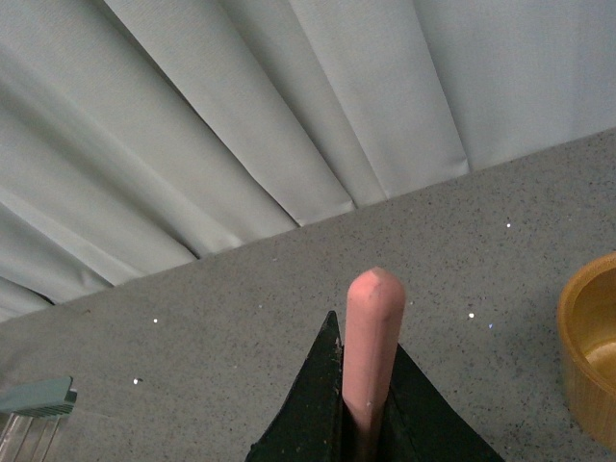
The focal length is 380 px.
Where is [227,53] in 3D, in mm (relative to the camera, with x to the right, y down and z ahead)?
(-69, -156, 325)

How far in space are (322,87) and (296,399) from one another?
13.65 inches

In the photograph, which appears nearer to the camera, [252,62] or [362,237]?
[252,62]

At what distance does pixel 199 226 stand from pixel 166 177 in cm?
11.2

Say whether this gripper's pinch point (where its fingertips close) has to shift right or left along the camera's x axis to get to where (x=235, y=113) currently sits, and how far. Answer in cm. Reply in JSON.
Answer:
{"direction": "left", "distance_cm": 7.7}

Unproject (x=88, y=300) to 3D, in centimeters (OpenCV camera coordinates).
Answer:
(-39.2, 11.6, 67.6)

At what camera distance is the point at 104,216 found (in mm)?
527

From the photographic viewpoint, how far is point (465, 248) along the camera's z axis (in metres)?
0.38

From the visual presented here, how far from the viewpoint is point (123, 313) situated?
604mm

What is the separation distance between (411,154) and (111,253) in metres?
0.46

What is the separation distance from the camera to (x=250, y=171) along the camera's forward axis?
0.42 meters

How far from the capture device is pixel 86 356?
0.59 metres

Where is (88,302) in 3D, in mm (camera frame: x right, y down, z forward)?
(-390, 119, 674)

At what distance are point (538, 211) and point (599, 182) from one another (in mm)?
56

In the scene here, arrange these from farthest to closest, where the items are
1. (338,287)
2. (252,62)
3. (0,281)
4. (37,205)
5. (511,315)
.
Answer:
(0,281), (37,205), (338,287), (252,62), (511,315)

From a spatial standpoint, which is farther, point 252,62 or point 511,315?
point 252,62

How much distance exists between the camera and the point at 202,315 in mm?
514

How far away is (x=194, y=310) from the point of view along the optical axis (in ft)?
1.73

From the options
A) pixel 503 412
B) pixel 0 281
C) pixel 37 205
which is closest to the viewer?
pixel 503 412

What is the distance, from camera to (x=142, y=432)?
1.470ft

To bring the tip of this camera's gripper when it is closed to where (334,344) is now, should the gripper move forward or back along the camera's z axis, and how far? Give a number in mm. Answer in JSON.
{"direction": "back", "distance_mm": 17}

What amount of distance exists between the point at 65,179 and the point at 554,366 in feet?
1.81

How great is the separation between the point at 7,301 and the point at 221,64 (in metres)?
0.71

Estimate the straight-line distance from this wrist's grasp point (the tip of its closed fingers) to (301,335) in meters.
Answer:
0.33

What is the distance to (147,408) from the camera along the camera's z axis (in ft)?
1.53

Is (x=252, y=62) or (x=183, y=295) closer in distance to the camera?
(x=252, y=62)

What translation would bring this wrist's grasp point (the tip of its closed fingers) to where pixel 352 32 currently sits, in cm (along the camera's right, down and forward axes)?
(2.7, -18.3, 20.0)
